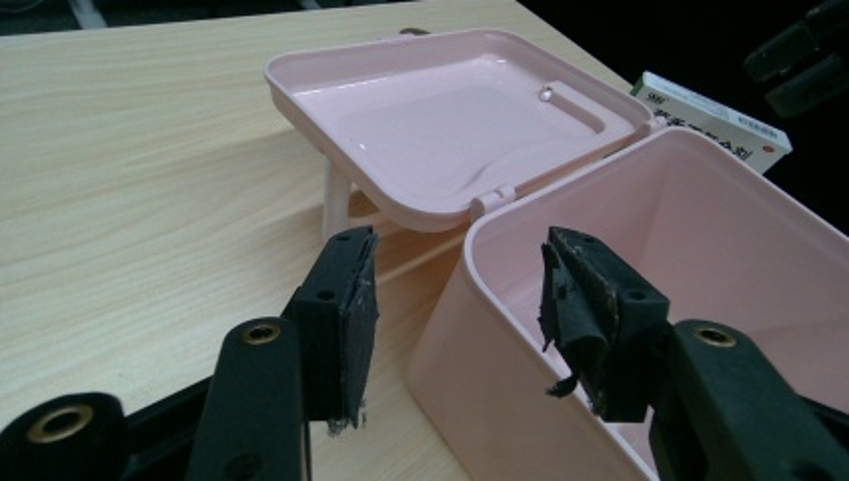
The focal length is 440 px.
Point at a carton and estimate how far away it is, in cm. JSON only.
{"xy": [713, 119], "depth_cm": 38.7}
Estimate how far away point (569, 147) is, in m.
0.267
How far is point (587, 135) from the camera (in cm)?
29.6
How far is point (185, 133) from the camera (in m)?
0.337
